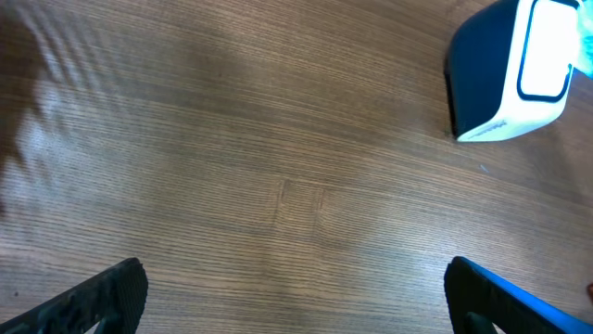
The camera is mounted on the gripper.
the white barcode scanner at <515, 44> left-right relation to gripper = Right.
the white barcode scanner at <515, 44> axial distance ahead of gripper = 19.5 cm.
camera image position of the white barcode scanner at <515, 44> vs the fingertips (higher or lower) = Higher.
